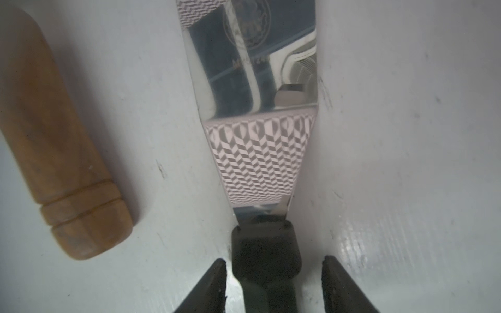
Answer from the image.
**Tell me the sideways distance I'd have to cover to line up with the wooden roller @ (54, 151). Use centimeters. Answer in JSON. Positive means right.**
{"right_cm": -9.8}

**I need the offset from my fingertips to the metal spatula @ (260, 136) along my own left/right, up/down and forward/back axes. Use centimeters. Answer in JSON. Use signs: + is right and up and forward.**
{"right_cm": -0.3, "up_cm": 6.1, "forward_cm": 1.7}

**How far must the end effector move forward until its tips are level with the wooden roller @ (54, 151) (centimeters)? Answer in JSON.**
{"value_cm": 1.1}

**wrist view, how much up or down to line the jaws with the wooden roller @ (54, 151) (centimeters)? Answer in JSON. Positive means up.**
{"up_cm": 5.6}

